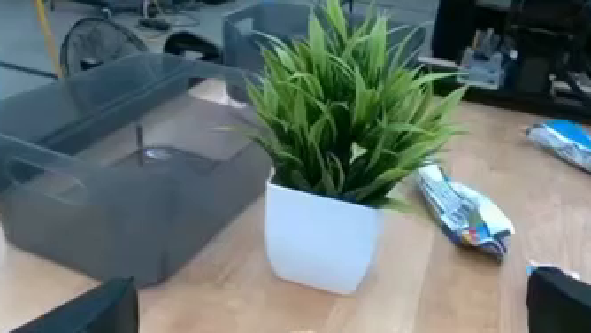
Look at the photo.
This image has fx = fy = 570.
Operator: the depth at the spot at pixel x=462, y=38, in inches?
Robot: 43.1 inches
Operator: What's the length of the vector from the spot at pixel x=36, y=80 to the spot at pixel x=342, y=266, in inches?
Robot: 124.2 inches
Operator: The spot at pixel x=27, y=229 or the spot at pixel x=36, y=80, which one's closer?
Robot: the spot at pixel x=27, y=229
Operator: Can you measure the spot at pixel x=29, y=236 to the spot at pixel x=462, y=38, in inches?
Robot: 36.8 inches
Operator: Looking at this photo, what's the depth of the spot at pixel x=29, y=236, in inches?
Robot: 13.3 inches
Operator: Quick check: how far is the spot at pixel x=220, y=195 from the spot at pixel x=466, y=271, in inches?
Robot: 6.7 inches
Operator: The spot at pixel x=466, y=271 — depth, in inches?
Robot: 15.0 inches
